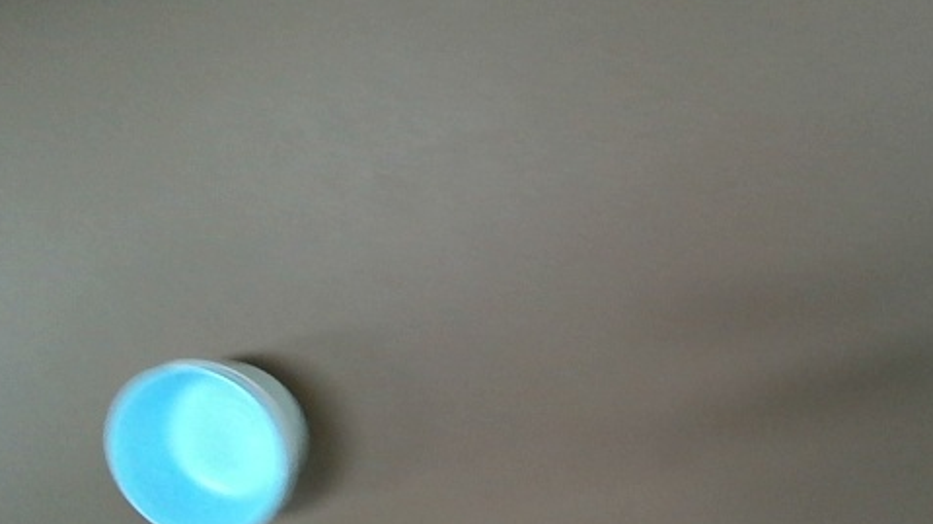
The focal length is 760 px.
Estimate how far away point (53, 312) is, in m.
0.54
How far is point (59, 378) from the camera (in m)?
0.55
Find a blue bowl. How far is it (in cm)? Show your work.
Position in the image: (203, 435)
Edge pixels: (106, 446), (300, 459)
Span in the image = √((300 − 106)² + (459 − 446)²) = 194 px
Actual span ≈ 12.3 cm
Distance = focal length × actual span ÷ span in the image = 760 × 12.3 ÷ 194 = 48.2 cm
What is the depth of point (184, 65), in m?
0.49
